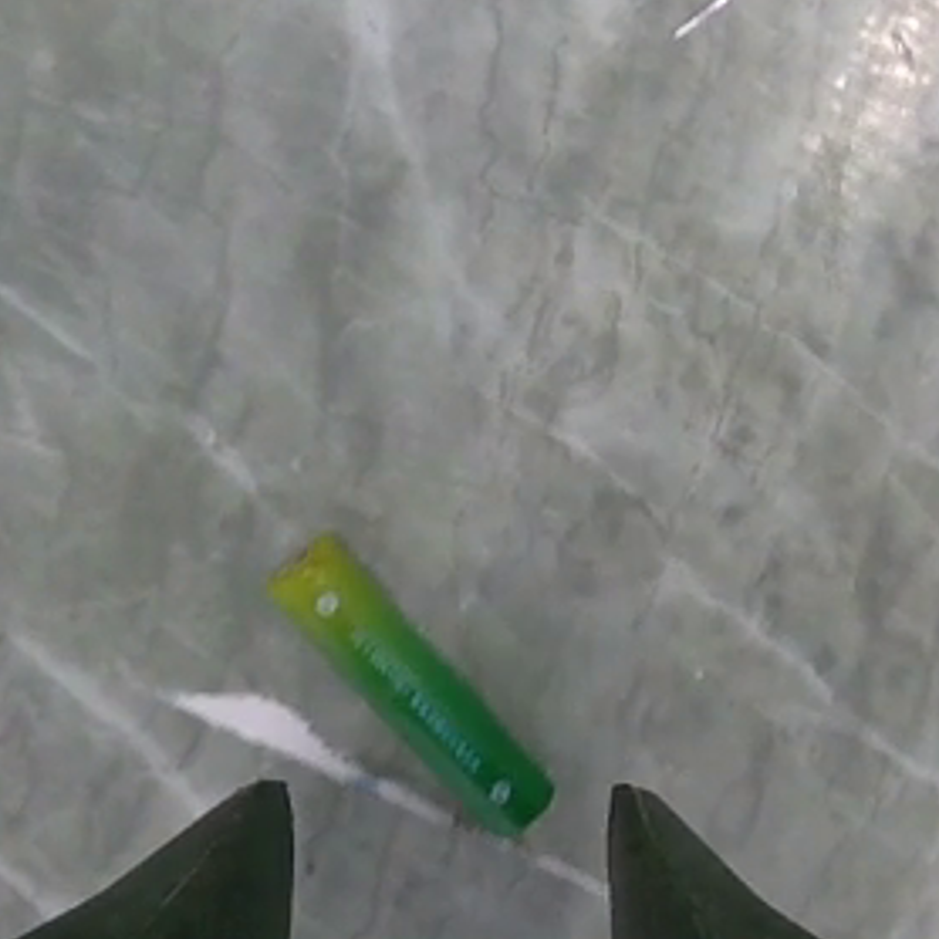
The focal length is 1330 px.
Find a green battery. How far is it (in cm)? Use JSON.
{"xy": [322, 589], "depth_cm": 15.7}
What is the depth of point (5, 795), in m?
0.176
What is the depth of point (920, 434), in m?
0.151
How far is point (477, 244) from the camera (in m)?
0.146
